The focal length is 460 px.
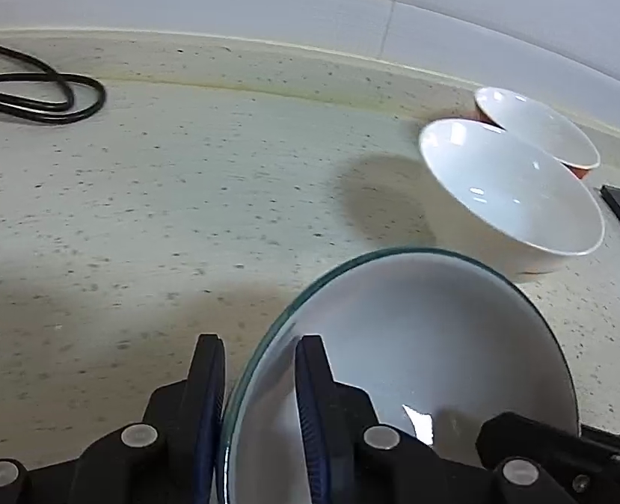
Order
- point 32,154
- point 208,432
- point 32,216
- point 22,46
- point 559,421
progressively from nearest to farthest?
point 208,432 < point 559,421 < point 32,216 < point 32,154 < point 22,46

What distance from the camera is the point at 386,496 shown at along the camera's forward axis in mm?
73

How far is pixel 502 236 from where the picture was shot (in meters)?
0.188

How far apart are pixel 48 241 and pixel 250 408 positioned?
15.6cm

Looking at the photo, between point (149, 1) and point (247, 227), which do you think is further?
point (149, 1)

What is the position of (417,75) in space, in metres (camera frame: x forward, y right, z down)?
(0.365, 0.094, -0.148)

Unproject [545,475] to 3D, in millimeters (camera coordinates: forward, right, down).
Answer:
(70, 44, 41)

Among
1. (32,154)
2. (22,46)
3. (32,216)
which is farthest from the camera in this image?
(22,46)

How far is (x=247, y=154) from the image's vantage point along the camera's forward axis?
291 mm

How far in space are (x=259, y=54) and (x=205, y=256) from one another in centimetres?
19.7

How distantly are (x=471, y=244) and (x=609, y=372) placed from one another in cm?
12.5

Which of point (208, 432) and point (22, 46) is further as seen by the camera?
point (22, 46)

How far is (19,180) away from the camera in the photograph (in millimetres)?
229

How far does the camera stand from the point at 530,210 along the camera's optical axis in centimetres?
26.1

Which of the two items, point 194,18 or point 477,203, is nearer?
point 477,203

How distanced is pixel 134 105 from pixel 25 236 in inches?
5.92

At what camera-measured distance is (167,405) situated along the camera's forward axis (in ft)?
0.303

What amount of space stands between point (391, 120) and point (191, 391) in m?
0.323

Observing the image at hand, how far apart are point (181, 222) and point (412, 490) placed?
194 millimetres

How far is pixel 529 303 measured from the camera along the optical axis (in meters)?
0.132

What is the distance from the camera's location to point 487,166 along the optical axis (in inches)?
10.42

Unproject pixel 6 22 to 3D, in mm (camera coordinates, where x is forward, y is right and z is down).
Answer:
(289, -250, -191)

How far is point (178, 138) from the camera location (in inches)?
11.39
